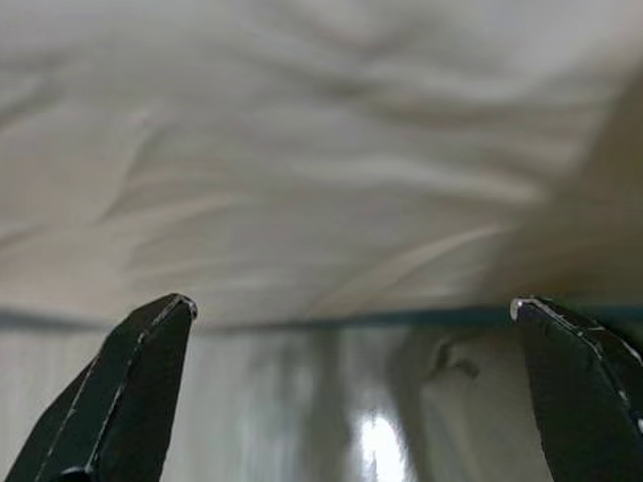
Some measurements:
From the lens, point <41, 350> is about 0.53 m away.
The z-distance from the camera to point <379, 217> is 0.21 m.
Comparing point <370, 138> with point <214, 378>, the nearer to the camera is point <370, 138>.
